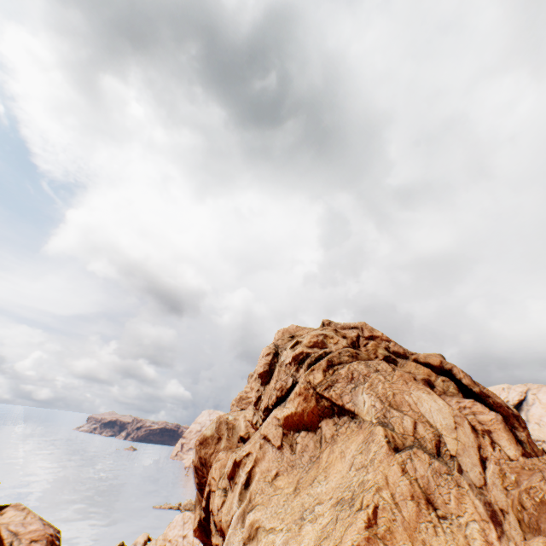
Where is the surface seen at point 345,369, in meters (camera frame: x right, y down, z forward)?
(6.94, 9.32, 26.27)

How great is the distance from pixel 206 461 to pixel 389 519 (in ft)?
93.5

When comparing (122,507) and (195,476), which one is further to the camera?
(122,507)

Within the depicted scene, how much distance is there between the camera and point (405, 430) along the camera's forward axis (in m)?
21.3

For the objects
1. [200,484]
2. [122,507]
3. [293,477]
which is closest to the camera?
[293,477]

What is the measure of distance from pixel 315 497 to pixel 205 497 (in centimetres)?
1341

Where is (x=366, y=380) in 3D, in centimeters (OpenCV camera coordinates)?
(864, 998, 2525)

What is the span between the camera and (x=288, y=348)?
1161 inches

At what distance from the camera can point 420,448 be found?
20.1m

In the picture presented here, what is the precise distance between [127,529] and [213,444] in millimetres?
51227

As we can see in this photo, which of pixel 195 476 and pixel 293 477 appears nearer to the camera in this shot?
pixel 293 477

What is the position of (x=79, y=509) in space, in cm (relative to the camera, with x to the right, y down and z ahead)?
(-4995, 6119, 7056)

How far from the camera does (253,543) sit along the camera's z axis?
17391mm

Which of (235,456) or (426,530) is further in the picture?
(235,456)

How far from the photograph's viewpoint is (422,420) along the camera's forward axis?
22391 mm

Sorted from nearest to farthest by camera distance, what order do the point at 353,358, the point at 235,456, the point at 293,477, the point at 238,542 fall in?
the point at 238,542, the point at 293,477, the point at 235,456, the point at 353,358

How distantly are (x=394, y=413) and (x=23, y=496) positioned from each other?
104804 millimetres

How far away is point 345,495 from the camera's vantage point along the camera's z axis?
17688 millimetres

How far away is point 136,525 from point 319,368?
75.3m

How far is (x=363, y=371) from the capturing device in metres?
26.2

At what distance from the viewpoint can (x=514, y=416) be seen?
107 ft

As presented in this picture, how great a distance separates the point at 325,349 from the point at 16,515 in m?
32.0

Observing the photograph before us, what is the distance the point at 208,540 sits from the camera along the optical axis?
25.1 m
